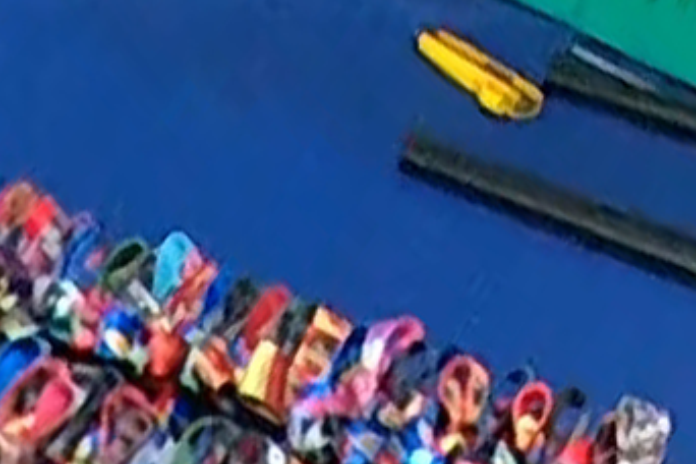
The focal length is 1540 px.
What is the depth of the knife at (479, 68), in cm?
106.7
